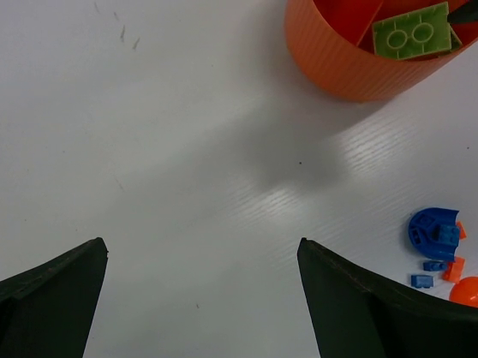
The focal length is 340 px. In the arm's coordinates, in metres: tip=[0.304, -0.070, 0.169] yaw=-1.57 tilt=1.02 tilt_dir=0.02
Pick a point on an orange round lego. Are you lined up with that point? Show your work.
Orange round lego: at (470, 291)
Spot straight below the gripper: (212, 252)
Error right in the image ≈ 0.235 m
Error up in the image ≈ -0.037 m
Image right, in the arm's axes = (cos(yaw), sin(yaw)) = (cos(-1.57), sin(-1.57)) = (0.001, -1.000)
Image up, in the arm's axes = (-sin(yaw), cos(yaw)) = (1.000, 0.001)
Move = error right · image right + error up · image up = 0.235 · (0.001, -1.000) + (-0.037) · (1.000, 0.001) = (-0.037, -0.235) m
Target = tip + move = (0.304, -0.070) + (-0.037, -0.235) = (0.267, -0.305) m
Distance to move = √((-0.037)² + (-0.235)²) = 0.238 m
Lined up (within 0.02 m)? 0.238 ≥ 0.02, so no
